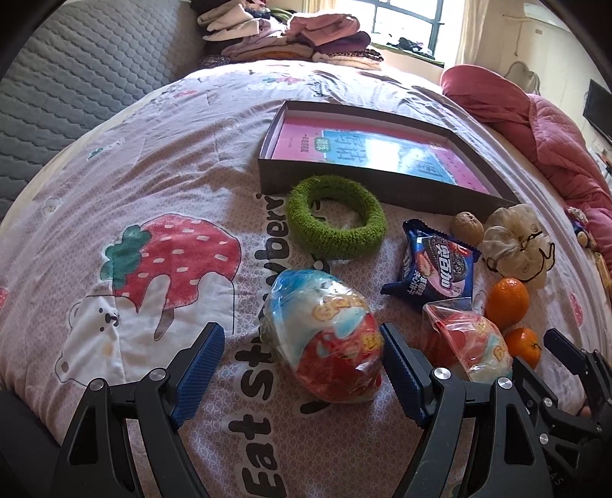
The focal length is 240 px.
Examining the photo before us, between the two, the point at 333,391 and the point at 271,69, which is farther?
the point at 271,69

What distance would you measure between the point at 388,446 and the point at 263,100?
52.4 centimetres

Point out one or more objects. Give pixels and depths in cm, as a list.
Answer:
- big wrapped toy egg [325,337]: 8.9 cm
- bed [161,161]: 23.6 cm

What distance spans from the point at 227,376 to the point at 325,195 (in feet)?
0.489

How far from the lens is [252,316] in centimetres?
13.4

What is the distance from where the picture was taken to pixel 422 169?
252mm

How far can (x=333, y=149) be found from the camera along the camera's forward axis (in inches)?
10.23

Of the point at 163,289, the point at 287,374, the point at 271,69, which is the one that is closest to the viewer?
the point at 287,374

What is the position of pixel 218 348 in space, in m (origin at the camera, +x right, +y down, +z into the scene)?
(-0.041, 0.042, 0.105)

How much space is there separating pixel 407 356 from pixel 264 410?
2.93 inches

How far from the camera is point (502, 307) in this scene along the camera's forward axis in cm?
12.3

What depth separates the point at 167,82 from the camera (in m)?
0.663

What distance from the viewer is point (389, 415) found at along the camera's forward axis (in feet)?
0.330

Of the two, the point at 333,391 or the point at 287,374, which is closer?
the point at 333,391

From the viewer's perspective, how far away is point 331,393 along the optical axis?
3.46 inches

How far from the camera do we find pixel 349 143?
0.277 m

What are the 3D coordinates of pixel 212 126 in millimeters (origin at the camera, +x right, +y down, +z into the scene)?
(-133, -201, 288)

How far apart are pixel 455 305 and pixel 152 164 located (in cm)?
33.1
